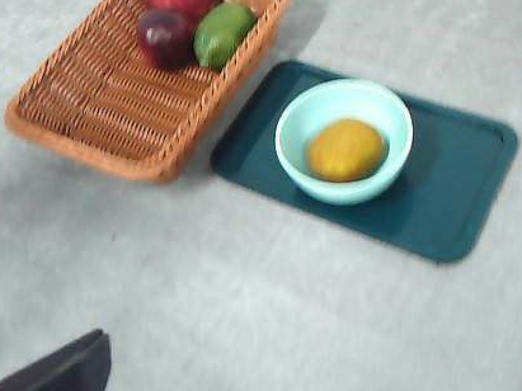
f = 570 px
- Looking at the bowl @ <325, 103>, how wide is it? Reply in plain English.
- Measured across, the bowl @ <325, 103> comes to 118 millimetres.
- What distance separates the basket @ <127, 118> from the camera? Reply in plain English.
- The z-distance from the camera to the basket @ <127, 118> is 600 millimetres.
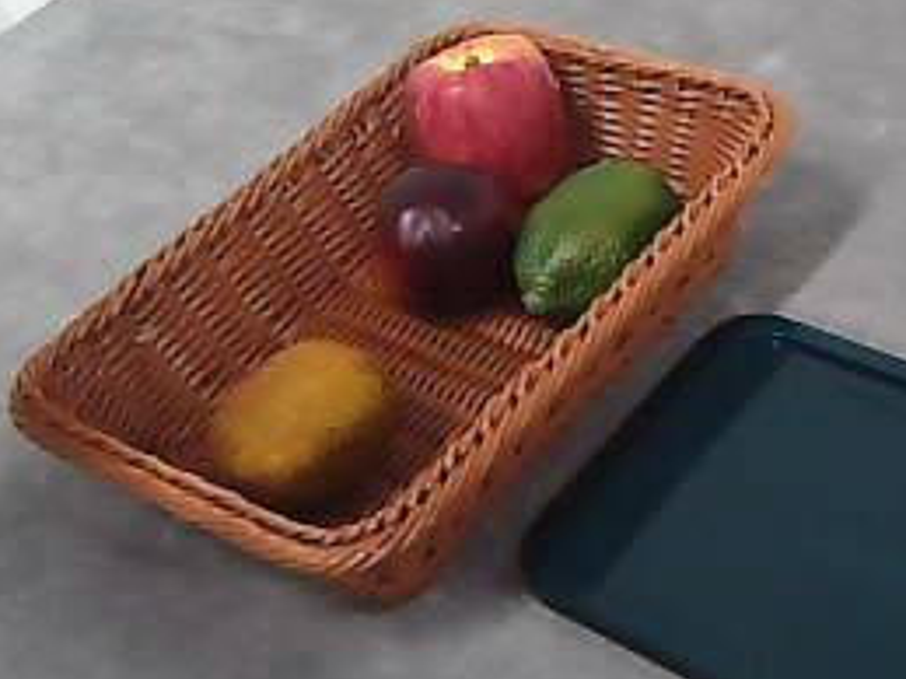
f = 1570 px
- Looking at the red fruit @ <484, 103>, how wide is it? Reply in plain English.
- Measured across, the red fruit @ <484, 103> comes to 67 millimetres.
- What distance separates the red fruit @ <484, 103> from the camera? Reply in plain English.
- The z-distance from the camera to the red fruit @ <484, 103> is 653 millimetres.
